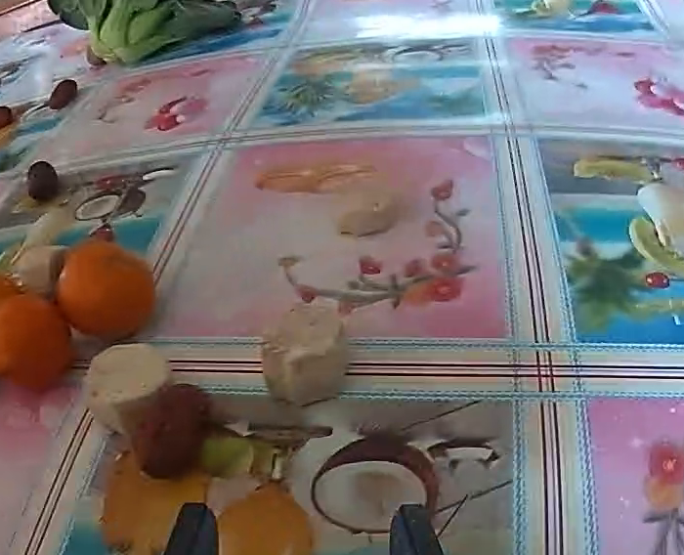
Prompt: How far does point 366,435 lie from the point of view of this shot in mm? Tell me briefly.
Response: Depth: 165 mm.

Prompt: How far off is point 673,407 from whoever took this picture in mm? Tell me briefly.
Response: I'd say 154 mm.

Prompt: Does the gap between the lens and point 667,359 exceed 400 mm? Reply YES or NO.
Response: NO.

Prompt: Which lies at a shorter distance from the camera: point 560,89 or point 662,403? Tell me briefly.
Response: Point 662,403 is the nearer one.

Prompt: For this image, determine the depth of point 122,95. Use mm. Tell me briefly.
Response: 404 mm from the camera.

